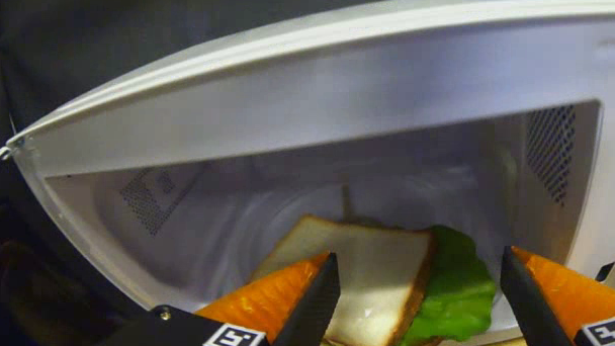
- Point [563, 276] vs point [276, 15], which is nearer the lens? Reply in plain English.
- That's point [563, 276].
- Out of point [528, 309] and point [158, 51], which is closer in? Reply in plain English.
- point [528, 309]
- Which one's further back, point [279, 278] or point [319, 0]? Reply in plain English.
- Farther: point [319, 0]
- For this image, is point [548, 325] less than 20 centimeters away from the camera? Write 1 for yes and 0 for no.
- 1
